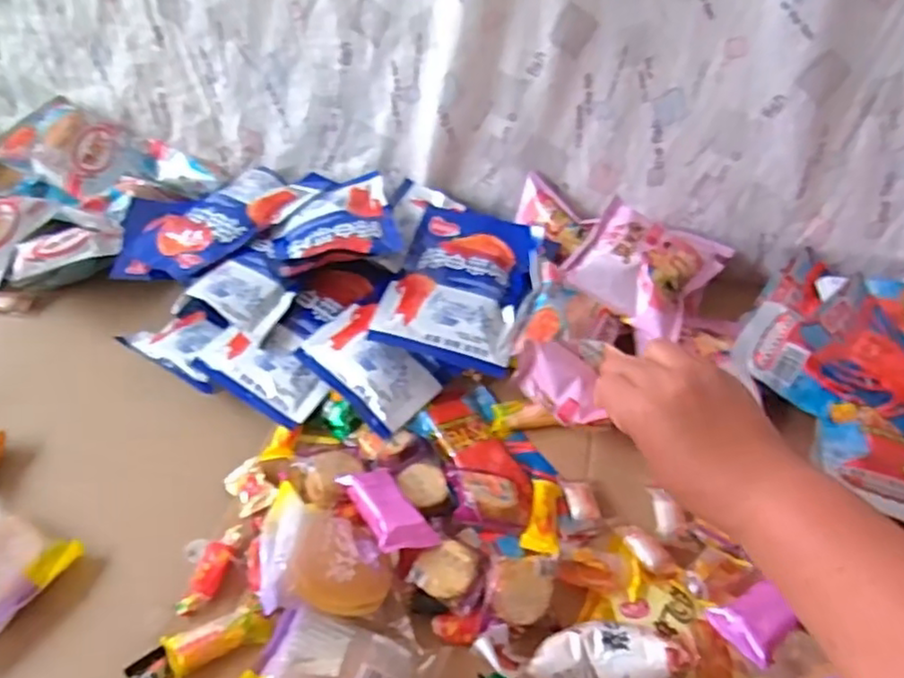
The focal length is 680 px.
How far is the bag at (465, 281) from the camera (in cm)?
61.7
